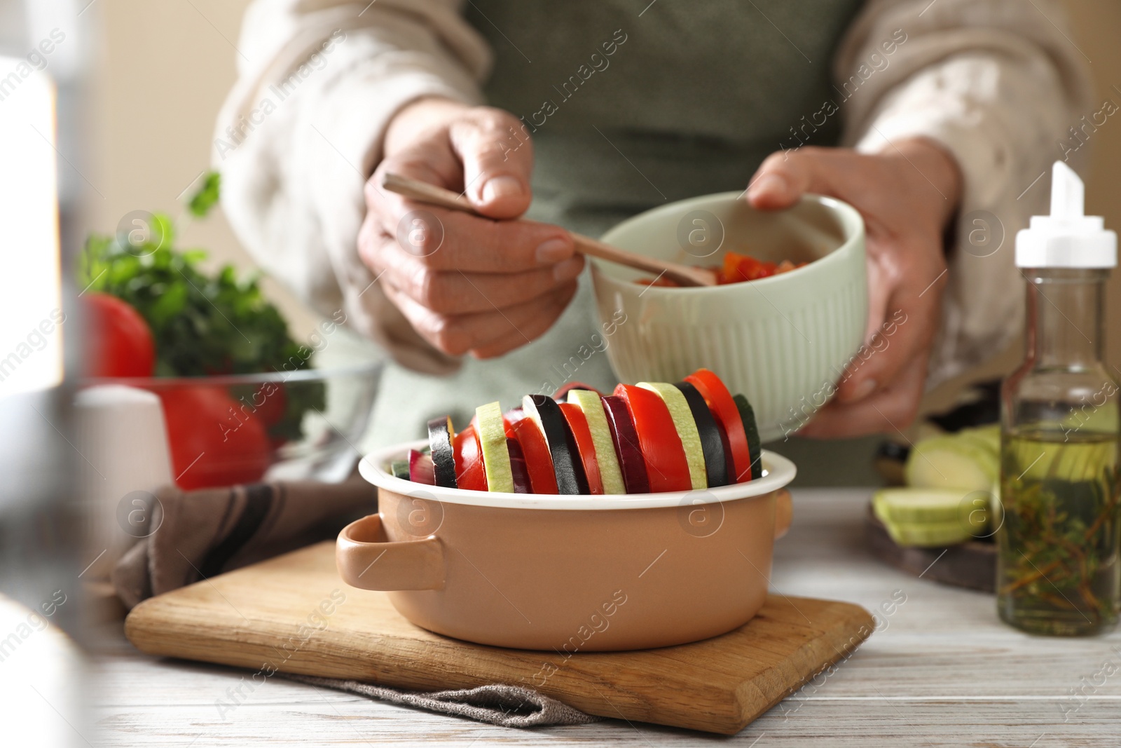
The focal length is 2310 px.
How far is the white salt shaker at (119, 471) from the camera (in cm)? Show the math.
Opposite edges: (97, 385), (107, 578)
Actual size ~ 9.5 cm
Apparent size = sqrt((107 - 97)**2 + (578 - 385)**2) = 193 px
Distance from the camera = focal length * actual size / apparent size = 2310 * 9.5 / 193 = 113.7 cm
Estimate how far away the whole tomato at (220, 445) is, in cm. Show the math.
Opposite edges: (168, 438), (268, 438)
Actual size ~ 5.3 cm
Apparent size = 268 - 168 = 100 px
Distance from the camera = focal length * actual size / apparent size = 2310 * 5.3 / 100 = 122.4 cm
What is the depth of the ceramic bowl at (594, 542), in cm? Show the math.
Opposite edges: (338, 536), (773, 551)
Actual size ~ 18.5 cm
Apparent size = sqrt((773 - 338)**2 + (551 - 536)**2) = 435 px
Distance from the camera = focal length * actual size / apparent size = 2310 * 18.5 / 435 = 98.2 cm
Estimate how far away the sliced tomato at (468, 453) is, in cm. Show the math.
Opposite edges: (470, 423), (480, 490)
Actual size ~ 2.9 cm
Apparent size = sqrt((480 - 470)**2 + (490 - 423)**2) = 68 px
Distance from the camera = focal length * actual size / apparent size = 2310 * 2.9 / 68 = 98.5 cm
